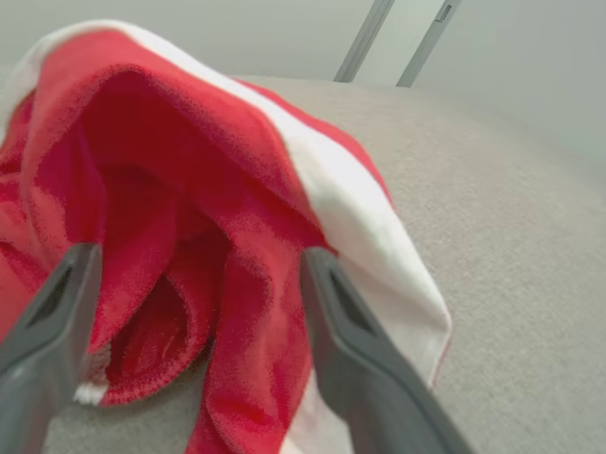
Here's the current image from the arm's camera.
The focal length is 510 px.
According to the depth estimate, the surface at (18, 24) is 590 millimeters from the camera.
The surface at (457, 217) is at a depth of 397 millimeters.
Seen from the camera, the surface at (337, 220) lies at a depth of 116 millimeters.
